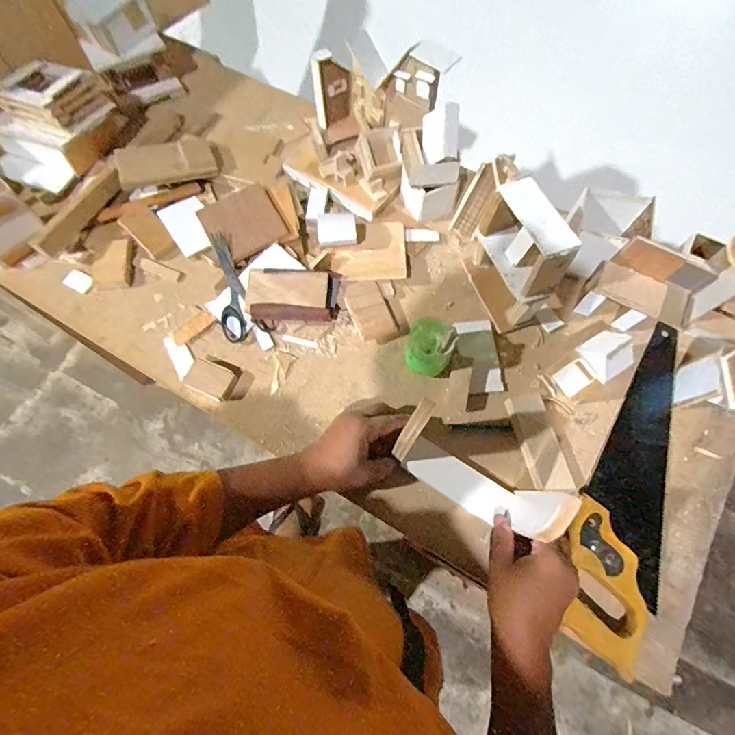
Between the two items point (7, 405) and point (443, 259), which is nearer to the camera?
point (443, 259)

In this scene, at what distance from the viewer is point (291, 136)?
2.181 ft

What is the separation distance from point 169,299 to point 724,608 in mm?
1487

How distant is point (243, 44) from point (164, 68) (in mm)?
450

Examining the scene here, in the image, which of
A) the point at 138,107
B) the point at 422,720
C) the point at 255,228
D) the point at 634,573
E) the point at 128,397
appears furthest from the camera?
the point at 128,397

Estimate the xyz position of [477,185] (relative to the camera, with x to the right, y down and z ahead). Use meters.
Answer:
(0.147, -0.243, 0.557)

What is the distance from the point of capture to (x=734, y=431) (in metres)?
0.50

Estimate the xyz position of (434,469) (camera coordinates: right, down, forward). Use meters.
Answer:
(0.077, 0.117, 0.477)

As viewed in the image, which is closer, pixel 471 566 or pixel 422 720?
pixel 422 720

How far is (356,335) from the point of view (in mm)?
547

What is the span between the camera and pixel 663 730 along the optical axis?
985 mm

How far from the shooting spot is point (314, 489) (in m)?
0.43

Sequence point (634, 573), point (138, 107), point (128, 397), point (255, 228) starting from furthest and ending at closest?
point (128, 397), point (138, 107), point (255, 228), point (634, 573)

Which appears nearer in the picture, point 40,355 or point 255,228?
point 255,228

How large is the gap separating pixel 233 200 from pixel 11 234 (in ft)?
0.97

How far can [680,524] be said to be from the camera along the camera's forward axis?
46.5 cm

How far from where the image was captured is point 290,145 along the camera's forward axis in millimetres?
657

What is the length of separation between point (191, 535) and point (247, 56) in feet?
3.69

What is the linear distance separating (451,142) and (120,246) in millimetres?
458

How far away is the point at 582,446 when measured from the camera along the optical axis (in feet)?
1.63

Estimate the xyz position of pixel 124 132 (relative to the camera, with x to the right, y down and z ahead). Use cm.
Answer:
(-36.5, -35.4, 62.6)

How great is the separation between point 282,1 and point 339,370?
0.94m

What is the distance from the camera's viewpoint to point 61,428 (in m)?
1.28
